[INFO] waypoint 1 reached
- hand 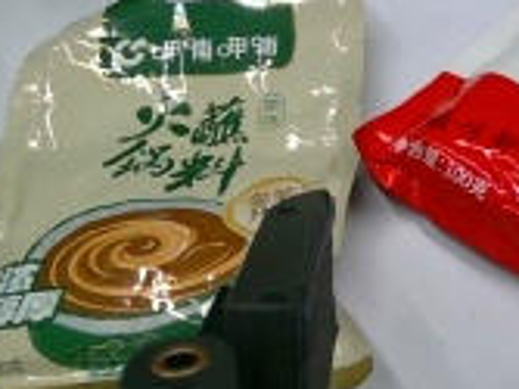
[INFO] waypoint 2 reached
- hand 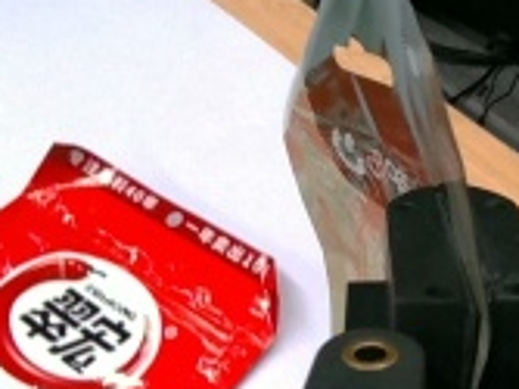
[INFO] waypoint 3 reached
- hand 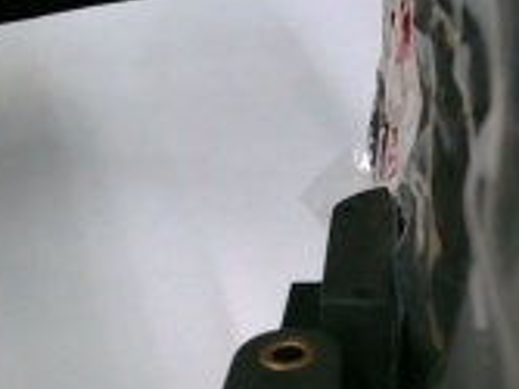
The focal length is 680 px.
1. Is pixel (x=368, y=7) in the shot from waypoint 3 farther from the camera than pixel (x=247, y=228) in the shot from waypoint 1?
Yep.
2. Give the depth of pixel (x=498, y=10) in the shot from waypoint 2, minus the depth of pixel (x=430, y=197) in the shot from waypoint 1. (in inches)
54.0 in.
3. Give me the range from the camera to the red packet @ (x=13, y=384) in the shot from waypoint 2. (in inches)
11.6 in.
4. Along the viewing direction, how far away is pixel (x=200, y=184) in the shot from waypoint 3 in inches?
17.6 in.
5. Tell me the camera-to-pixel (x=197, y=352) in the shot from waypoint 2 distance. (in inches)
11.7 in.
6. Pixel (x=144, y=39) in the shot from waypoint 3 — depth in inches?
22.0 in.
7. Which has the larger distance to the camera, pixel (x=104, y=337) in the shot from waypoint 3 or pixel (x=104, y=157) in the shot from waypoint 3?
Pixel (x=104, y=157) in the shot from waypoint 3.
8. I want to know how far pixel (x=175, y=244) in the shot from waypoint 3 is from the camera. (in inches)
16.4 in.
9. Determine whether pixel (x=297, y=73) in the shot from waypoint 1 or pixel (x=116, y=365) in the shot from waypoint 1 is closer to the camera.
Pixel (x=116, y=365) in the shot from waypoint 1.
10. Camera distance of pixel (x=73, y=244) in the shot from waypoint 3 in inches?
16.8 in.
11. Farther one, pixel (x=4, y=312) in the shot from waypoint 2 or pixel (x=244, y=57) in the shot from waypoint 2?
Pixel (x=244, y=57) in the shot from waypoint 2.
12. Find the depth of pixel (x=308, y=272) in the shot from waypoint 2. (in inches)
13.0 in.
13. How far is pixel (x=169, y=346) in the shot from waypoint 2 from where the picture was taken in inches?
11.9 in.
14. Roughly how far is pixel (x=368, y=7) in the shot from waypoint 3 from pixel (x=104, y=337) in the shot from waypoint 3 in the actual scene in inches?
13.9 in.
